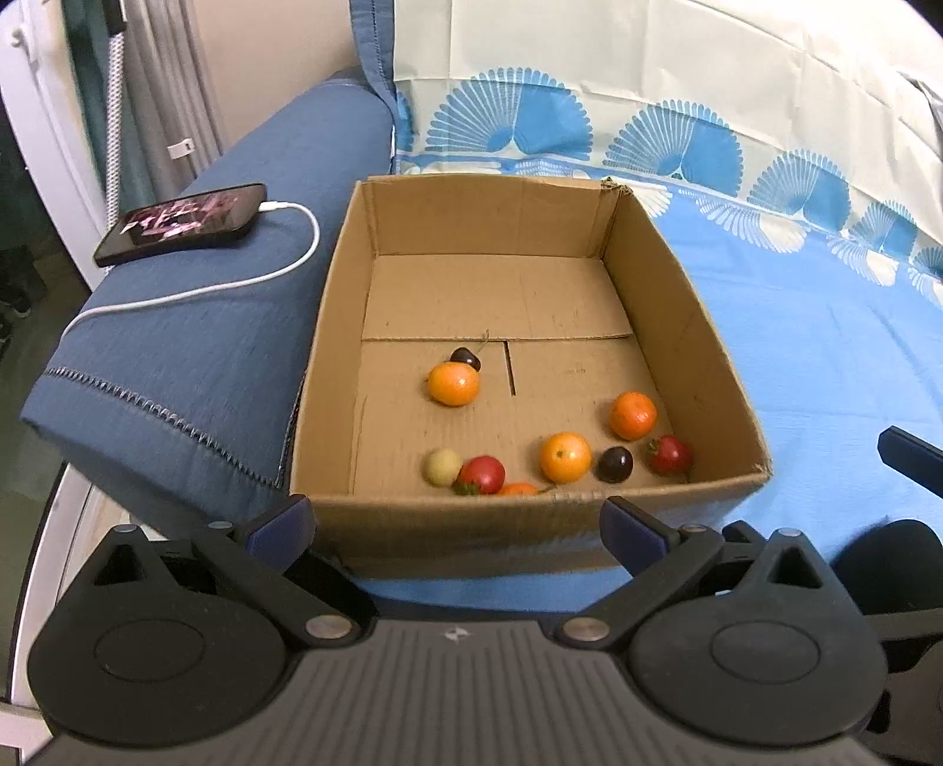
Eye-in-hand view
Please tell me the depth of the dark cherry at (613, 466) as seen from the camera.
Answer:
30.2 centimetres
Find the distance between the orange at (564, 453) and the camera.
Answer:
29.3 centimetres
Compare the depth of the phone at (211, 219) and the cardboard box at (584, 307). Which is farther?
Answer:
the cardboard box
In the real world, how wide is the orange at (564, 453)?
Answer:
3.7 centimetres
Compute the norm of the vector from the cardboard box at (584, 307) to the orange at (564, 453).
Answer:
19.3 centimetres
